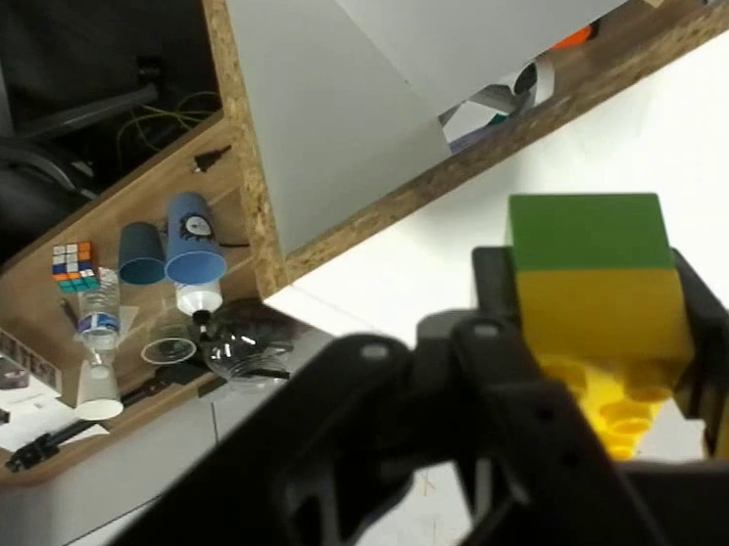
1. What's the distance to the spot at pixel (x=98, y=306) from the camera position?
1287 millimeters
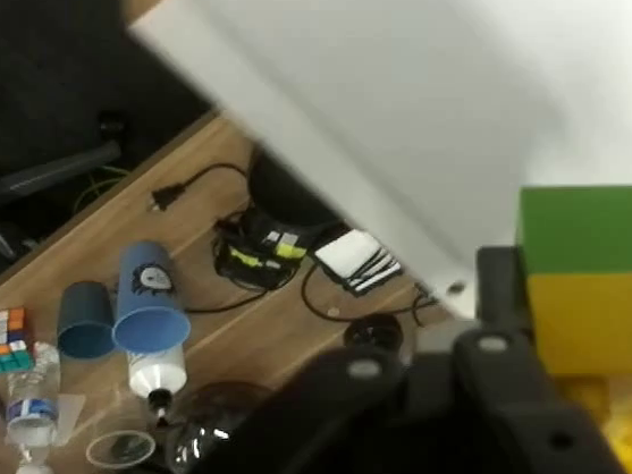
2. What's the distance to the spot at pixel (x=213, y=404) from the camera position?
1360 millimeters
